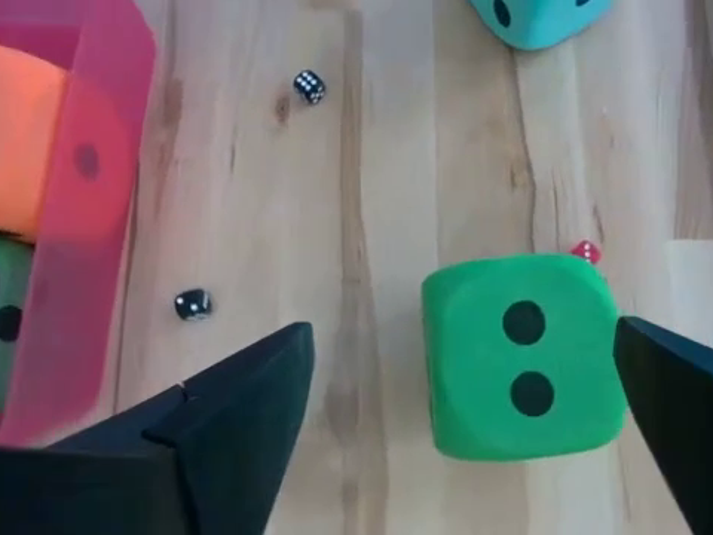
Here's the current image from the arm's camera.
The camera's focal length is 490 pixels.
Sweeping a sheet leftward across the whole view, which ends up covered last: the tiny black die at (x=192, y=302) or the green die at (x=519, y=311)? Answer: The tiny black die
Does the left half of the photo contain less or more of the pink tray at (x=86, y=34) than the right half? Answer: More
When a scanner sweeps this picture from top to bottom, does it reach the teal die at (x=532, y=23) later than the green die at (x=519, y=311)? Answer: No
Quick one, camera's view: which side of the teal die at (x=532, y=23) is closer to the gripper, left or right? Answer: Left
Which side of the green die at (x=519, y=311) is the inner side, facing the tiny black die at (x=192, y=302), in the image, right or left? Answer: Left
